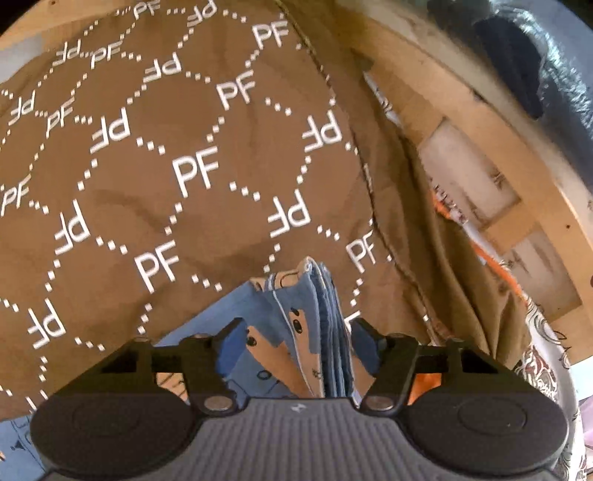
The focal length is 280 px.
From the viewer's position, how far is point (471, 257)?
214mm

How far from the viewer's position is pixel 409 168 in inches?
10.24

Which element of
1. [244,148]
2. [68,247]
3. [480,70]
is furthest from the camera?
[480,70]

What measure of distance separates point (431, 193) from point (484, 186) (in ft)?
0.435

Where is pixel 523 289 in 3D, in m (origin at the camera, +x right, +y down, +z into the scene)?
(0.350, 0.052, 0.322)

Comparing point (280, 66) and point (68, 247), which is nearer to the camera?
point (68, 247)

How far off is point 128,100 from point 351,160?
0.187 metres

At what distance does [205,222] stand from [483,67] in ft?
1.130

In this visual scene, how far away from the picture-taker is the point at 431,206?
0.791ft

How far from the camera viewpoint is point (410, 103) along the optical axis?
303 mm

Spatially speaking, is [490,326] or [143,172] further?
[490,326]

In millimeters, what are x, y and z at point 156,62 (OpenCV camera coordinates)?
(-121, -164, 164)

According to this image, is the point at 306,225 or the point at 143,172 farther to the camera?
the point at 306,225

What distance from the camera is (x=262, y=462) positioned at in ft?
0.142

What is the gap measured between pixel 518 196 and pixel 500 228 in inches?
2.02

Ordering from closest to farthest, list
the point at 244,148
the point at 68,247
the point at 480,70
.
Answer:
the point at 68,247 < the point at 244,148 < the point at 480,70

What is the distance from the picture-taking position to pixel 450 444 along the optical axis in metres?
0.043

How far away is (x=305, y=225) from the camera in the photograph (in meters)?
0.208

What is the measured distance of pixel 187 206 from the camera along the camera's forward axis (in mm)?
175

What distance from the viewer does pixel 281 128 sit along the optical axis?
19.4cm

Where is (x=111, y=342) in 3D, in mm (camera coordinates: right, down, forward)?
(-129, 59, 150)

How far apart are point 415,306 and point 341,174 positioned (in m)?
0.130

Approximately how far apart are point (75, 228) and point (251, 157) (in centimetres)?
13.6
